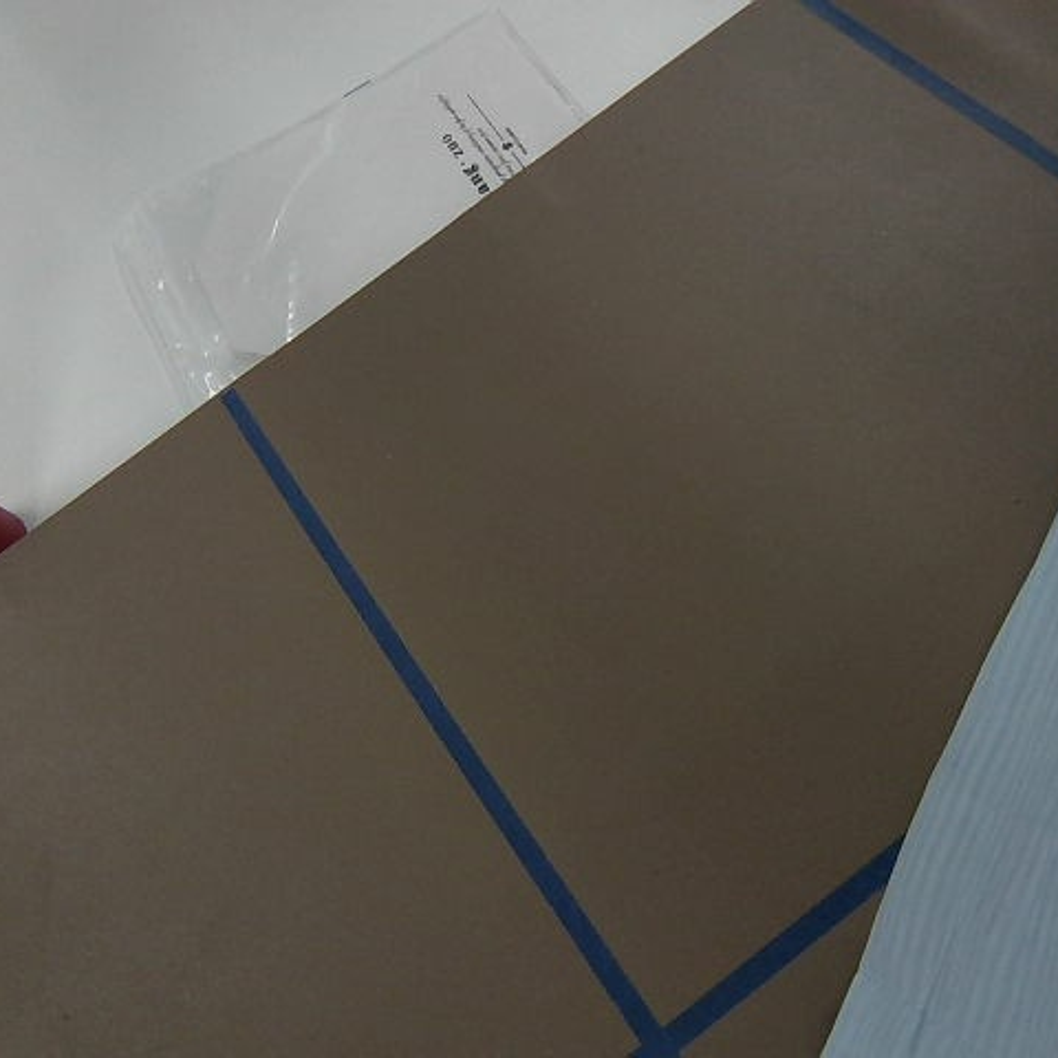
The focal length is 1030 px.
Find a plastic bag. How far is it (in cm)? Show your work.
Position in the image: (236, 254)
Endpoints: (143, 323), (526, 44)
Apparent span = √((526 − 143)² + (323 − 44)²) = 474 px
Actual span ≈ 35.2 cm
Distance = focal length × actual span / apparent span = 1030 × 35.2 / 474 = 76.5 cm
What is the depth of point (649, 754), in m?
0.436
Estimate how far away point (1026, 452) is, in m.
0.450
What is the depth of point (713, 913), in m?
0.406
